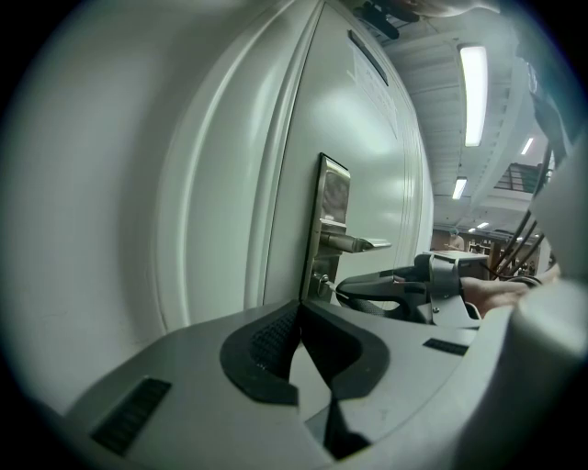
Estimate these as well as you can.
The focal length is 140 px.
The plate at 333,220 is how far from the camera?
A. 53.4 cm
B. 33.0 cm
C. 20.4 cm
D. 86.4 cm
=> C
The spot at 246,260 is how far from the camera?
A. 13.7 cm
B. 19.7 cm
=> A
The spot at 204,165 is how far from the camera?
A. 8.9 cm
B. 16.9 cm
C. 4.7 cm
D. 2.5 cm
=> A
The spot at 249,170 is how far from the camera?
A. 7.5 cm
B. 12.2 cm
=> B
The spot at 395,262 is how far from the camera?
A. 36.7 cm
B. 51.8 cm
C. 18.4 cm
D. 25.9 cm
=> B
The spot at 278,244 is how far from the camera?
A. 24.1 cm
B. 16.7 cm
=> B
